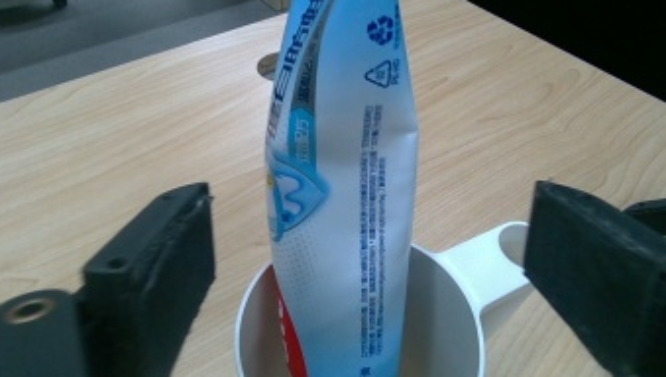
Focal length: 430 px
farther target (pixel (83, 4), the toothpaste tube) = pixel (83, 4)
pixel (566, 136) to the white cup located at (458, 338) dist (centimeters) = 26.3
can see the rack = No.
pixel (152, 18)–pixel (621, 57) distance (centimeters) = 161.2
